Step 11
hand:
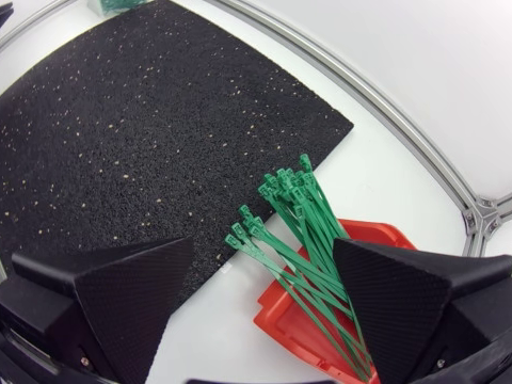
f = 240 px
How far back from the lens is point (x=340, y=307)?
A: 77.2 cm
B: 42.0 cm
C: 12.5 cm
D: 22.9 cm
D
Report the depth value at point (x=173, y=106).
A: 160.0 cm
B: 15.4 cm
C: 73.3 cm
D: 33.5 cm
D
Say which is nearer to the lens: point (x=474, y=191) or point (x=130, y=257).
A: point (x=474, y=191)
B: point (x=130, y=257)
B
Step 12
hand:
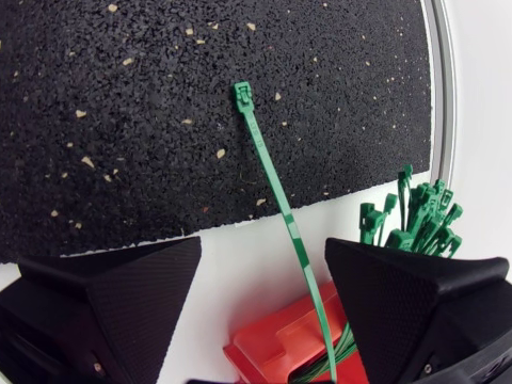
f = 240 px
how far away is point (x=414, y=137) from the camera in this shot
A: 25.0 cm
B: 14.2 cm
A
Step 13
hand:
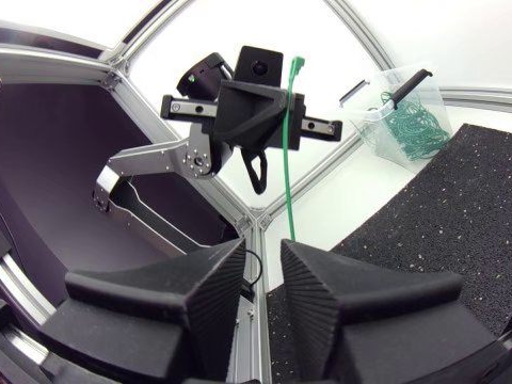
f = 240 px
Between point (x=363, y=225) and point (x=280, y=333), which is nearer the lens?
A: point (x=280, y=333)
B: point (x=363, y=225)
A
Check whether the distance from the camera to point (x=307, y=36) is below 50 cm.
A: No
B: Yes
A
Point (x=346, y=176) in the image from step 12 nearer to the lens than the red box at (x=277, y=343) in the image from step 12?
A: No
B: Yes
A
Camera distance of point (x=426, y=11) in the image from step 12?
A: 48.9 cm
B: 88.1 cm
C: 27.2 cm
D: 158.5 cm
C
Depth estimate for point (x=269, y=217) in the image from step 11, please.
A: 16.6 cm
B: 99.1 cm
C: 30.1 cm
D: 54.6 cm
C
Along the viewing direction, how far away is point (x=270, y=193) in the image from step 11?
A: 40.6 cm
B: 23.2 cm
B
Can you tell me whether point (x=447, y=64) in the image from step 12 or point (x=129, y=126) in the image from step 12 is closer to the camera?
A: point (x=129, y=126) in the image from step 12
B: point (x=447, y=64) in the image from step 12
A
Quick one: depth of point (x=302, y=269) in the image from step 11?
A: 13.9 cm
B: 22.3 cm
B
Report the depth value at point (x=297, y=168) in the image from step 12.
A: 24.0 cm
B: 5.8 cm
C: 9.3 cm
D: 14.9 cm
D
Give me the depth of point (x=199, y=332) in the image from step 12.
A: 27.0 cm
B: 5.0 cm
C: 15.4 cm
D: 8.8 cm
C
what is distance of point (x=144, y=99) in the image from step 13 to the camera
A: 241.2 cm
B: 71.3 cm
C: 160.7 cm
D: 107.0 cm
B
